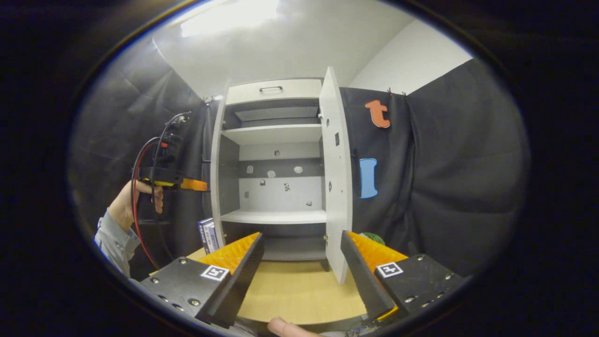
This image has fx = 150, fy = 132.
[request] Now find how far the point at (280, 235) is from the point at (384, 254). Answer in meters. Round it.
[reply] approx 0.90 meters
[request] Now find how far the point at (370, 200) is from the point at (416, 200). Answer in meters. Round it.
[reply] approx 0.38 meters
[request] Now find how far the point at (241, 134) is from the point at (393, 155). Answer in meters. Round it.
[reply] approx 0.99 meters
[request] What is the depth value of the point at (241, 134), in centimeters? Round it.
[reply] Depth: 66 centimeters.
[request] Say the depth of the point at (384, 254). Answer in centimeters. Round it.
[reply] It's 9 centimeters away.
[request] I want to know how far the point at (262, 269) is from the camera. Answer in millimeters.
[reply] That's 609 millimeters.
